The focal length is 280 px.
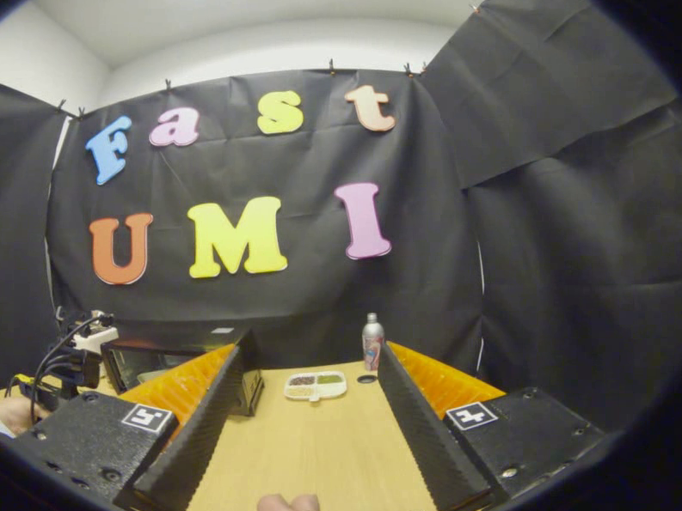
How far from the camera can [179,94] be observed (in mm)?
915

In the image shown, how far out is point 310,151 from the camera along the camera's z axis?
98.5cm

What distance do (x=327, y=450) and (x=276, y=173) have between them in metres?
0.968

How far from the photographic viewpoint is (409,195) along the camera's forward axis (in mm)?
1024

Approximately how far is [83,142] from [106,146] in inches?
6.01

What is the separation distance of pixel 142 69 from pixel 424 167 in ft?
6.256

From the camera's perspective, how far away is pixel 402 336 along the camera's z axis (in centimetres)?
96.7

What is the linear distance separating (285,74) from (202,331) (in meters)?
1.244

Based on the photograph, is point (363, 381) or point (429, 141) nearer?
point (363, 381)

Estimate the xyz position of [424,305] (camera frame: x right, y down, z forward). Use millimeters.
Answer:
(312, 210, 984)

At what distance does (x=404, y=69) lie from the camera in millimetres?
1115

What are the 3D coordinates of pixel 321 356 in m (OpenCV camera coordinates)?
(-0.061, 0.409, 0.925)

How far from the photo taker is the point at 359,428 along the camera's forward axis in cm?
45.0

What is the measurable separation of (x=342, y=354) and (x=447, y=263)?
1.767 feet

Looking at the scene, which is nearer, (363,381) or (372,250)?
(363,381)

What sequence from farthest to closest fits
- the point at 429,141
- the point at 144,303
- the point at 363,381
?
1. the point at 429,141
2. the point at 144,303
3. the point at 363,381

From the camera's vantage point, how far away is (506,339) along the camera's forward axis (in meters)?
0.838

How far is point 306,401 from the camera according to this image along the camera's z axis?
587mm

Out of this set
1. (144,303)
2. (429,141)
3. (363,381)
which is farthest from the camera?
(429,141)

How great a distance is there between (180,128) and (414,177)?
1.000 meters

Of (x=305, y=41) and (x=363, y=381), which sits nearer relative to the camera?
(x=363, y=381)

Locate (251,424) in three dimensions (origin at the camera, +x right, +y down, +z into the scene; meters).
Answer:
(-0.174, 0.417, 0.468)

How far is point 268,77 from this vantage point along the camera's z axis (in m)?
0.988
